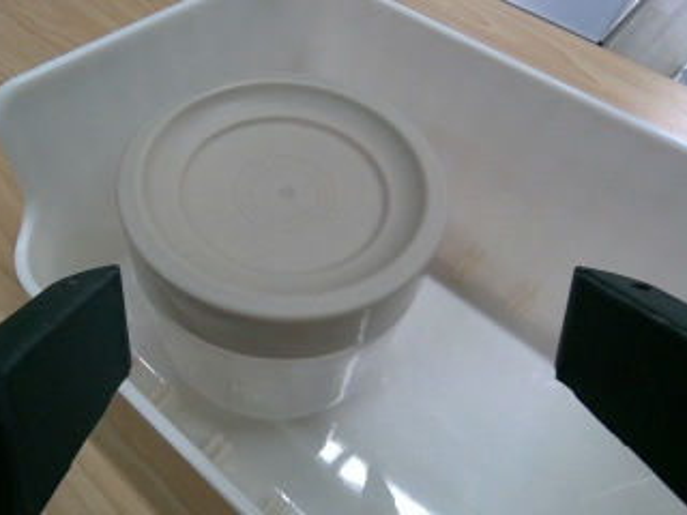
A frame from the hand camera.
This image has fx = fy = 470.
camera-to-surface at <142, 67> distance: 5.7in
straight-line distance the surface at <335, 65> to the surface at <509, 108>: 2.8in
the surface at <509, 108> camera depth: 6.2in
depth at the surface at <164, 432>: 4.3in
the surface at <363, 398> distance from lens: 6.8in
